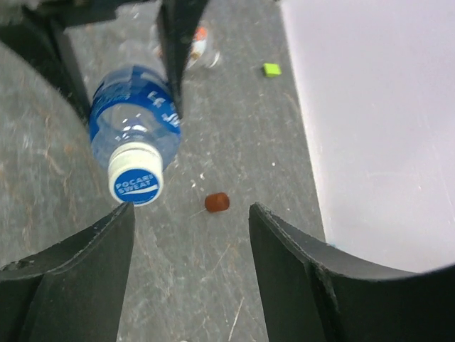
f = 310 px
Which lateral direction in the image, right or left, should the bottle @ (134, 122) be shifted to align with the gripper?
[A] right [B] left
[A] right
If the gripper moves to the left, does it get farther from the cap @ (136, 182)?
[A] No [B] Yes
[A] No
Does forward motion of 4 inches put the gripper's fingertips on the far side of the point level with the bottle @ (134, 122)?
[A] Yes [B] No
[A] Yes
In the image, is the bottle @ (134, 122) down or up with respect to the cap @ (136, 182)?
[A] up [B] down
[A] up
